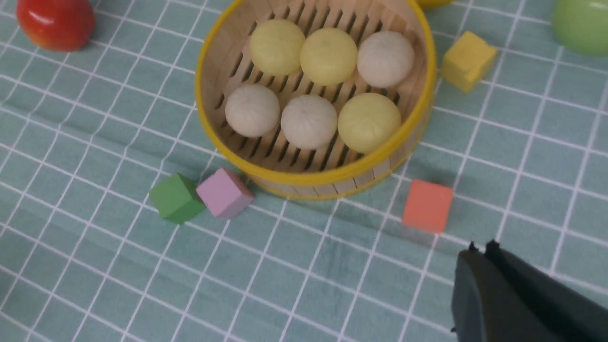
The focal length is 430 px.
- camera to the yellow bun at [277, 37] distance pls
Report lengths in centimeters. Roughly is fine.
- 40 cm
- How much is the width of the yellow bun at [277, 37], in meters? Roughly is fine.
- 0.05 m
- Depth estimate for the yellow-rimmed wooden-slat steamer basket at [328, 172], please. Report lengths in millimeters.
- 350 mm
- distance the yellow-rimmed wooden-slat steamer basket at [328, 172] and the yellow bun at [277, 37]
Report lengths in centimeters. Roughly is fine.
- 15 cm
